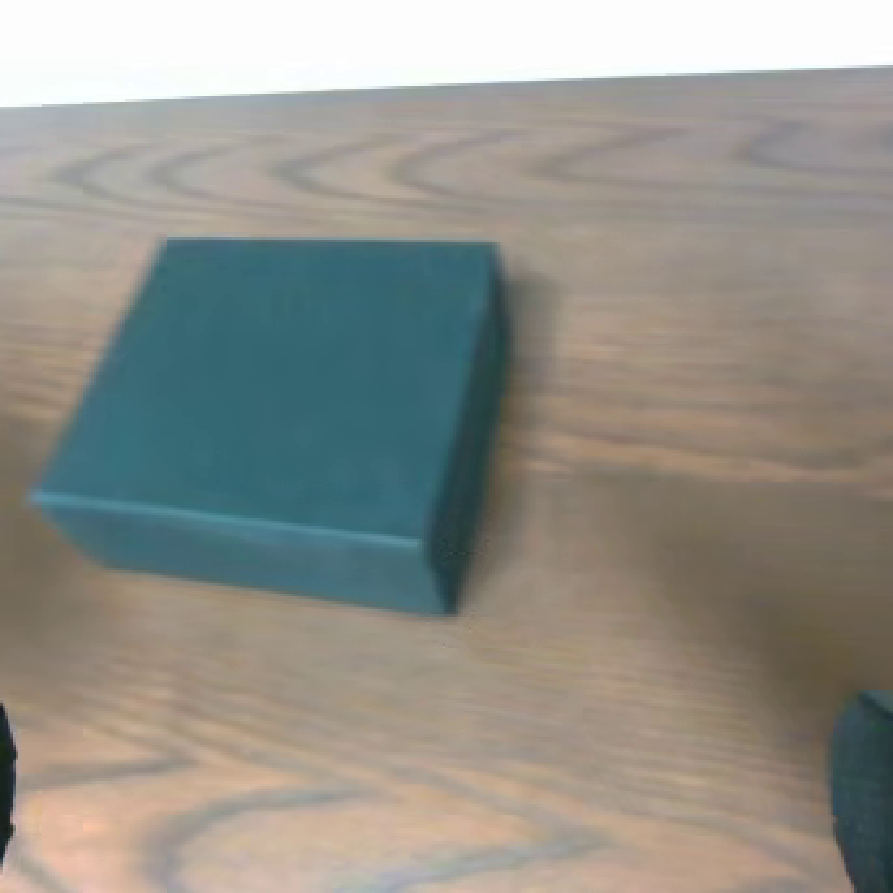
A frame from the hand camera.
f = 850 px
Question: left or right for the small blue box located at (269, 464)
Answer: left

Question: What's the along-axis gap between the gripper tips and the small blue box located at (269, 464)? Answer in cm.
Answer: 28

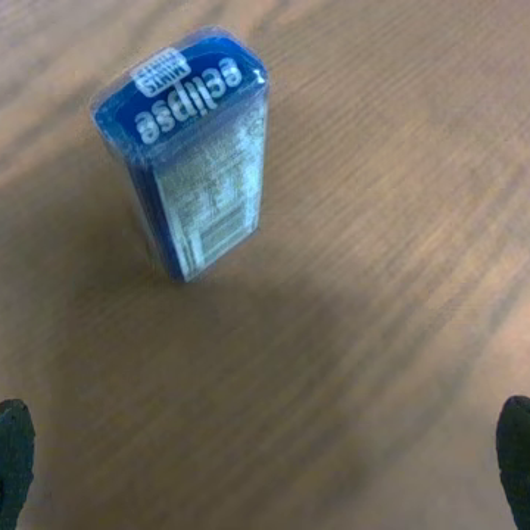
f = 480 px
Question: left or right for the small blue box located at (180, 115)
Answer: left

Question: What's the along-axis gap between the gripper tips and the small blue box located at (180, 115)? Answer in cm.
Answer: 4

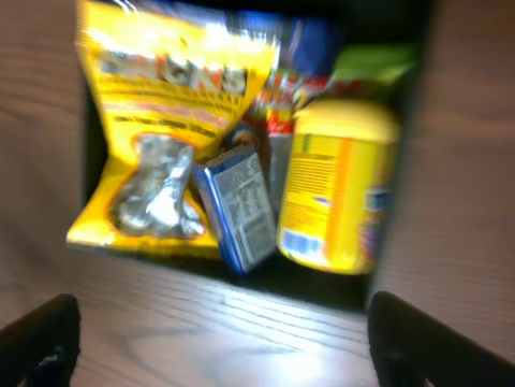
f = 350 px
Question: left or right for the container located at (346, 129)
Answer: right

Question: What's the along-axis gap between the gripper tips and the container located at (346, 129)? Answer in cm.
Answer: 11

